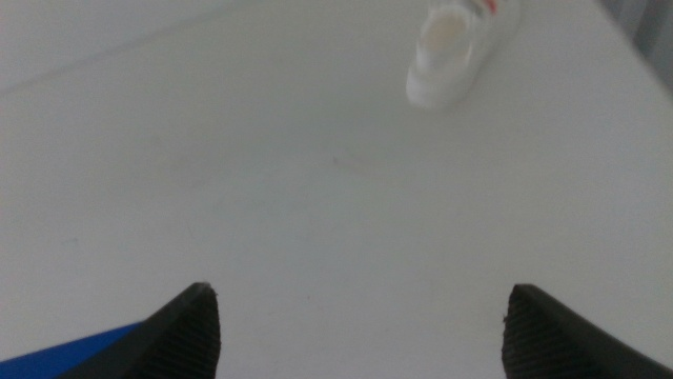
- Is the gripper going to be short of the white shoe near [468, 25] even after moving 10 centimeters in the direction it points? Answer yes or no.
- Yes
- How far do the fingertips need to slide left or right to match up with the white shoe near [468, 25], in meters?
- About 0.088 meters to the right.
